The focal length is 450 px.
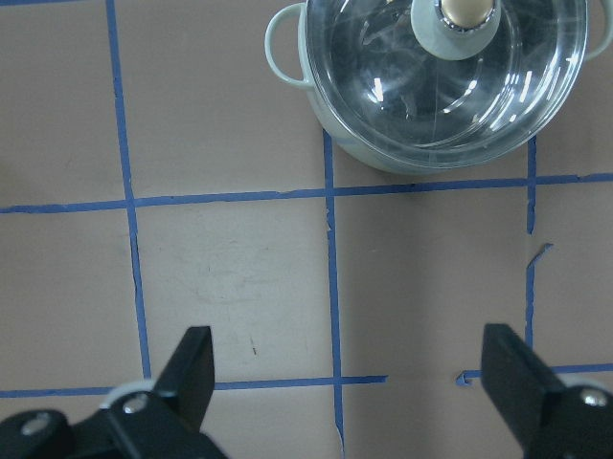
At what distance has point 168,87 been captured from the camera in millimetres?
520

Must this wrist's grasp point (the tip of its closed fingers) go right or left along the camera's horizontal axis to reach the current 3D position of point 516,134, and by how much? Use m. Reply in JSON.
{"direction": "right", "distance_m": 0.166}

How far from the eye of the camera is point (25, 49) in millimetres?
515

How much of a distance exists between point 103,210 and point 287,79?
0.29m

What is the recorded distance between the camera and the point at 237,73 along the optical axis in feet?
1.70

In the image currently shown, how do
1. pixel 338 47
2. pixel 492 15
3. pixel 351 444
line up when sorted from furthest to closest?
pixel 351 444, pixel 338 47, pixel 492 15

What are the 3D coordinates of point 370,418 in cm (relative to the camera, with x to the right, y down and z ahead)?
(7.1, 24.2, 57.0)

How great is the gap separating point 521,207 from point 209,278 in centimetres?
38.6

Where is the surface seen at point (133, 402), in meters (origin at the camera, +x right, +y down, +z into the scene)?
(-0.039, 0.038, 0.098)

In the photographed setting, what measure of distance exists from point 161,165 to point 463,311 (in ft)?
1.33

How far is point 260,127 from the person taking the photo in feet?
1.72

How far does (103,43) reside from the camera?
0.51 meters

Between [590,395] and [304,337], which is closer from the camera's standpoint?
[590,395]

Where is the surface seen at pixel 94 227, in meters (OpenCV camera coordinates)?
(-0.266, -0.001, 0.541)

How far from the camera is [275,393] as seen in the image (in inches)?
22.30

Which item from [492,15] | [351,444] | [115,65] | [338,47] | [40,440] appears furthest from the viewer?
[351,444]

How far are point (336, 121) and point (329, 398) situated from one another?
353 millimetres

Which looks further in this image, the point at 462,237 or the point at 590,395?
the point at 462,237

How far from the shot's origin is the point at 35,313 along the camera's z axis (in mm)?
555

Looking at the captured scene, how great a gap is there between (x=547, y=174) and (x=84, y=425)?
54.9cm

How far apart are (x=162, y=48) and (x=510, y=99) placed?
381mm

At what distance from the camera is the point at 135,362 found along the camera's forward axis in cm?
56.2

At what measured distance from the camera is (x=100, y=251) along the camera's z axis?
0.55m

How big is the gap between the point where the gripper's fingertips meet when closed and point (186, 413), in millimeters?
63

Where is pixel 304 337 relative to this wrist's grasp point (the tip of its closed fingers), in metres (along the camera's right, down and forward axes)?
(-0.024, 0.097, 0.398)

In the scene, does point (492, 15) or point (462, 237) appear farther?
point (462, 237)

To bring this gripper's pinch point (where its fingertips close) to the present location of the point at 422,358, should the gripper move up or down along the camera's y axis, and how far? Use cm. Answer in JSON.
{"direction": "down", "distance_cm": 12.4}
